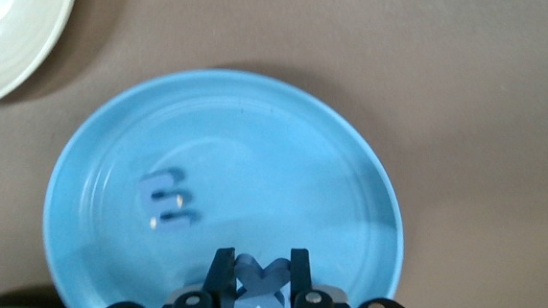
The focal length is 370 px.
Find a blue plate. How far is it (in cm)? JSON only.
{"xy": [202, 161], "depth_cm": 21.5}
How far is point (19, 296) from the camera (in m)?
0.25
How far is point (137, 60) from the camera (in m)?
0.21
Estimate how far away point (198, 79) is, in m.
0.18
